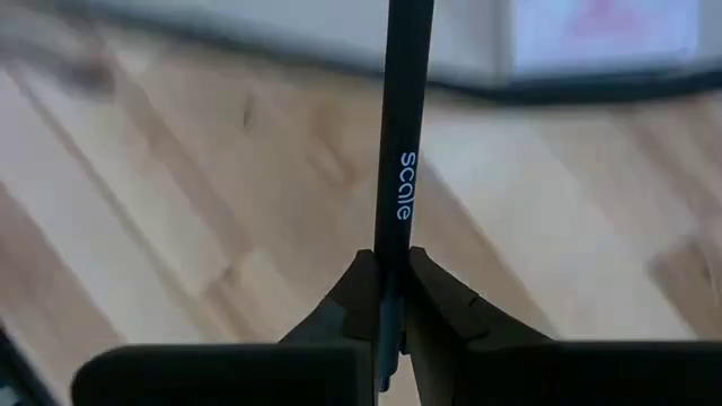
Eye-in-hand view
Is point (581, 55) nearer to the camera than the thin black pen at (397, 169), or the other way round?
The thin black pen at (397, 169), I think.

